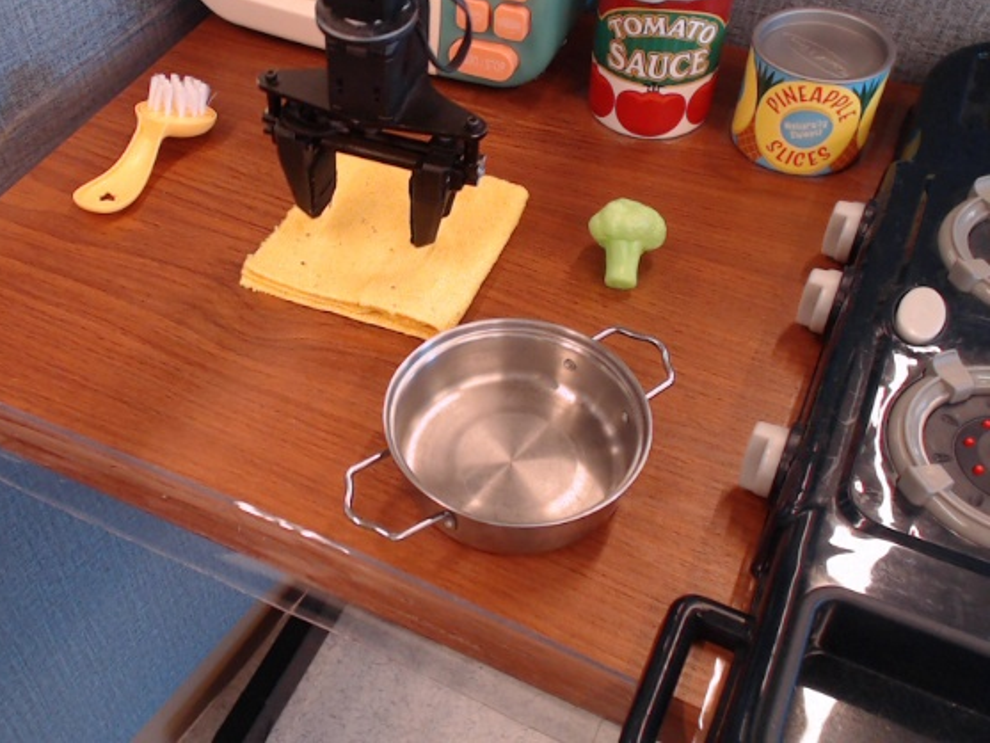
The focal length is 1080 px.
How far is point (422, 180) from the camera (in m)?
0.46
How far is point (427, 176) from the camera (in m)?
0.46
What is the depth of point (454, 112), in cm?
45.1
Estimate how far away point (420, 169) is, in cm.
45.4
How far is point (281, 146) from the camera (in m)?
0.48
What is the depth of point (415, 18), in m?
0.42
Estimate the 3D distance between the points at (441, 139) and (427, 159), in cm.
1.1
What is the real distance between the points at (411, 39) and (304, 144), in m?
0.07
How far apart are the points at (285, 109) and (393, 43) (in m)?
0.07
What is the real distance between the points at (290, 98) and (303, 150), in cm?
2.4
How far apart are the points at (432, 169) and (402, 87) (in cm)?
3.6
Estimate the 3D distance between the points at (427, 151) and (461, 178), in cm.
1.8
